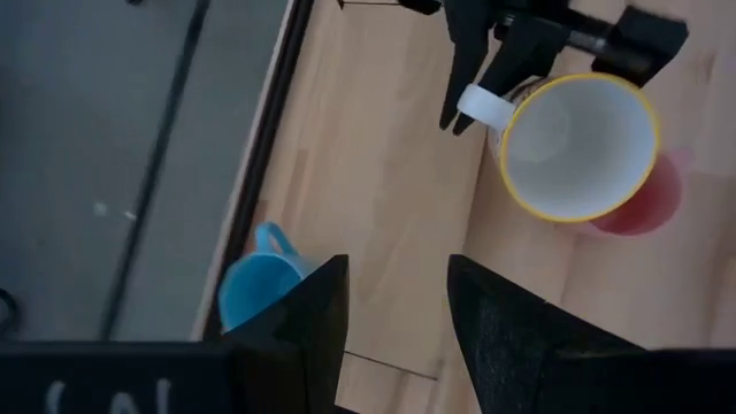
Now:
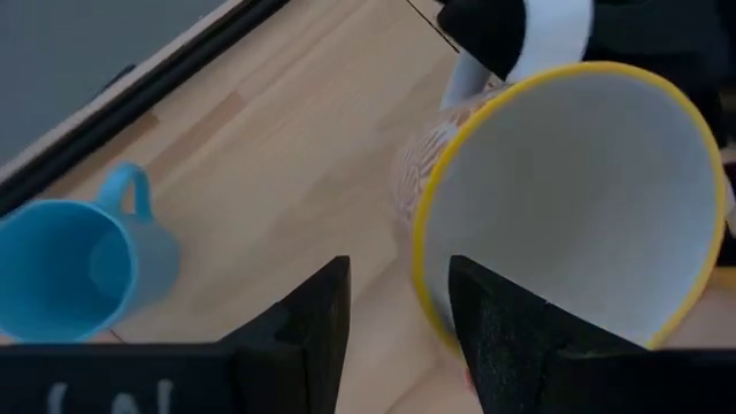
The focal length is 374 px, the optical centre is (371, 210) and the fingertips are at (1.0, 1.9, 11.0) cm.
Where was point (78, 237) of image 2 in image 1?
[271, 272]
